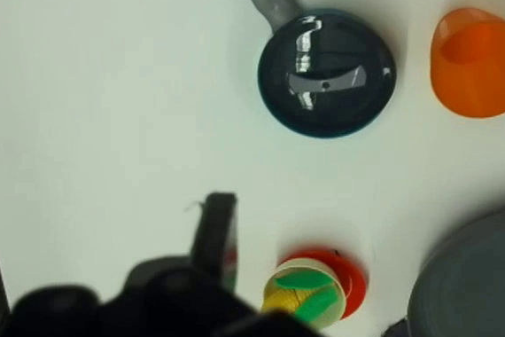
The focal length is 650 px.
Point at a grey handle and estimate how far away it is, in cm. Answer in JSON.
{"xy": [275, 3], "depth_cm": 52.8}
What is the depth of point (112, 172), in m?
0.648
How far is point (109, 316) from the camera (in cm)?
11.4
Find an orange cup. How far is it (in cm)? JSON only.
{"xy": [483, 52], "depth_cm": 54.8}
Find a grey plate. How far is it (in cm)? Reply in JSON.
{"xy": [503, 308], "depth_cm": 68.0}
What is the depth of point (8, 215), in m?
0.686
